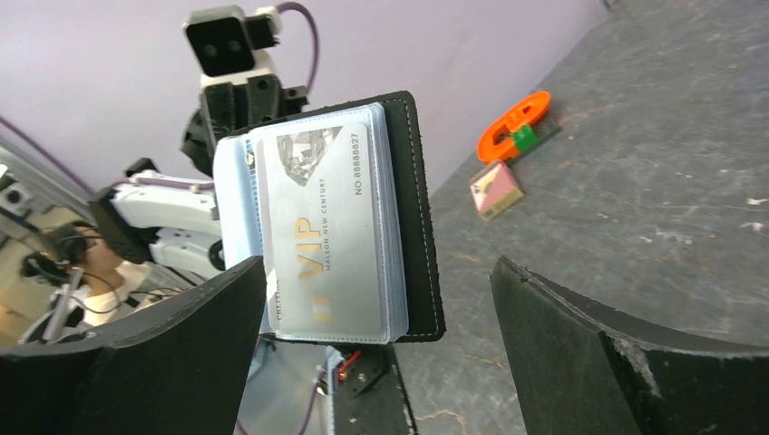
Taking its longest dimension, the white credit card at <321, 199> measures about 3.4 inches.
